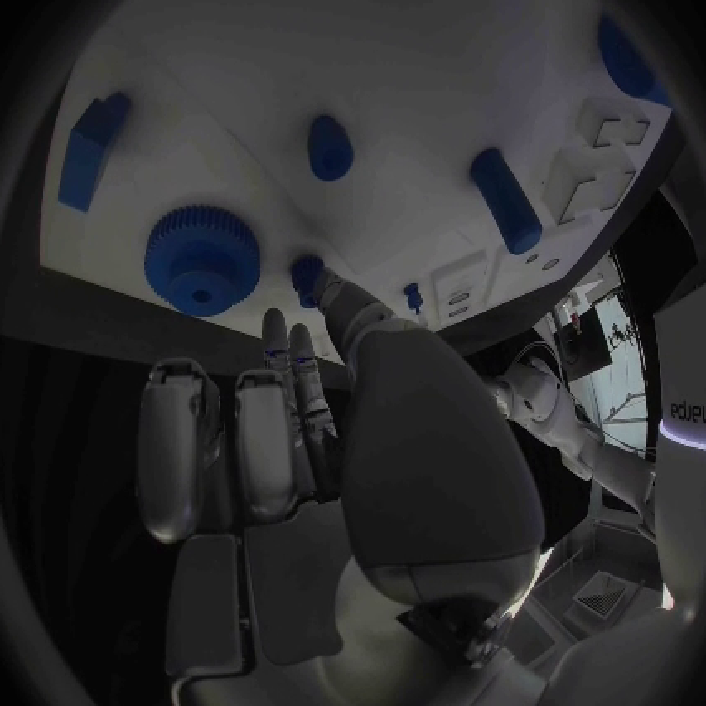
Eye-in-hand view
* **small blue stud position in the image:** 307,274
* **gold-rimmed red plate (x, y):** not in the image
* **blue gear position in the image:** 203,259
